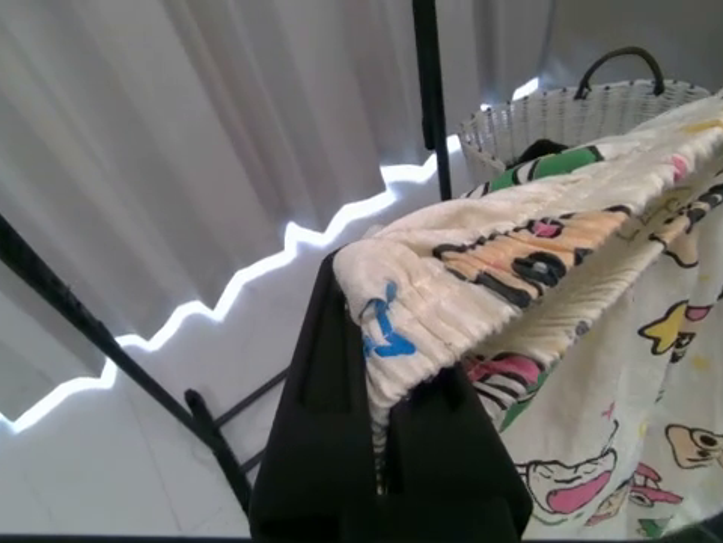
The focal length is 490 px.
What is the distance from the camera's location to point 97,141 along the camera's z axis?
3.385ft

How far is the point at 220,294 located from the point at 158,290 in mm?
176

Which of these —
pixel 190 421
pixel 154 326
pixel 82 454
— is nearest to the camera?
pixel 190 421

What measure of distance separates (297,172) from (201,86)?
1.149 feet

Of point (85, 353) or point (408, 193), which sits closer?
point (85, 353)

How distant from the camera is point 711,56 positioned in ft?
4.619

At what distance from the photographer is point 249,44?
111.6 centimetres

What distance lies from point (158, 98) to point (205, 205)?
303 millimetres

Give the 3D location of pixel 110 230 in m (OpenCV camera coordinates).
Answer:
(-0.618, -0.102, 1.156)

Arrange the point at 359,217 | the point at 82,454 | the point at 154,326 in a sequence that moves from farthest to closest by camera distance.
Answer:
1. the point at 359,217
2. the point at 154,326
3. the point at 82,454

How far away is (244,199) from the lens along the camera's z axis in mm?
1321

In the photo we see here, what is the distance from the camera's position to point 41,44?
88.9cm

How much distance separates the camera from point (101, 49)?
95.6cm

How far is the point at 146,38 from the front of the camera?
3.252 feet

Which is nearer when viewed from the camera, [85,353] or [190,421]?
[190,421]

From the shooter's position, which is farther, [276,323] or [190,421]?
[276,323]

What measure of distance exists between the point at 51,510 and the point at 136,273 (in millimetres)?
593

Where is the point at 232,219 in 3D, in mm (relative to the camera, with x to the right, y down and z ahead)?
(-359, -145, 1341)

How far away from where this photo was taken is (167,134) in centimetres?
112.5

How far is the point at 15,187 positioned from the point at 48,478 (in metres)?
0.699

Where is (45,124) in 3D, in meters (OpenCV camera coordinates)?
(-0.660, -0.308, 0.966)

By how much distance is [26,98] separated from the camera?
3.029ft

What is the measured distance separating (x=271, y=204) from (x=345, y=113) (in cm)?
32.5
